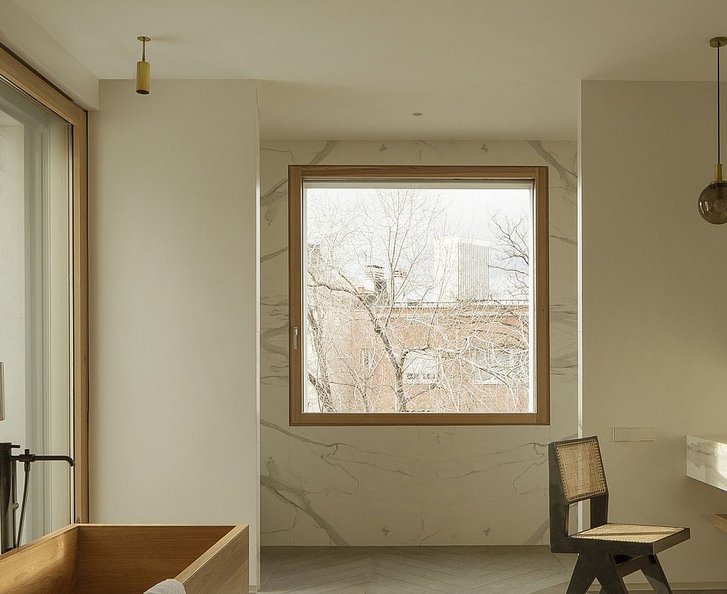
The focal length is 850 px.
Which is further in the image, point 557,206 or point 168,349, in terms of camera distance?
point 557,206

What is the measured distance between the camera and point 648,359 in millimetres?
4304

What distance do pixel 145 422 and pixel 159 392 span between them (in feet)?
0.54

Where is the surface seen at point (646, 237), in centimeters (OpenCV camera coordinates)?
(148, -31, 436)

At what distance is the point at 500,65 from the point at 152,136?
5.97 feet

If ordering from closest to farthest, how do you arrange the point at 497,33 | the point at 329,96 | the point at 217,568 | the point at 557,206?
the point at 217,568 → the point at 497,33 → the point at 329,96 → the point at 557,206

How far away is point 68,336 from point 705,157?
3.38 metres

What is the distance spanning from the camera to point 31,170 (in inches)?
158

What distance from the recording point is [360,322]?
5732mm

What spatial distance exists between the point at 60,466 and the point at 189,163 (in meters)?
1.64

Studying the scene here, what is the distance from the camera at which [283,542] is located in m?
5.56

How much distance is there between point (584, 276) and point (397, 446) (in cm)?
187

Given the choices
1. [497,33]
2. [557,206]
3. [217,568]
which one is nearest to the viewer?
[217,568]

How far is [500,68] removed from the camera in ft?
14.1

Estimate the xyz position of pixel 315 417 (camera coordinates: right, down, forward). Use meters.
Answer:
(-0.32, 0.80, 5.62)

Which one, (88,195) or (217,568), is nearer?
(217,568)

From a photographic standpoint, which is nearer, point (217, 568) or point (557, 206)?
point (217, 568)

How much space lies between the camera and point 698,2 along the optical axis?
346cm

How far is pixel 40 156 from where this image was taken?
4118mm

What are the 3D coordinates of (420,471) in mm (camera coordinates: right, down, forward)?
(379, 1149, 5521)

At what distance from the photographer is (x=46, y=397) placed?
161 inches

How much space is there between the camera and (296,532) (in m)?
5.54

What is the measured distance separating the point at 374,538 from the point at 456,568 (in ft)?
2.69
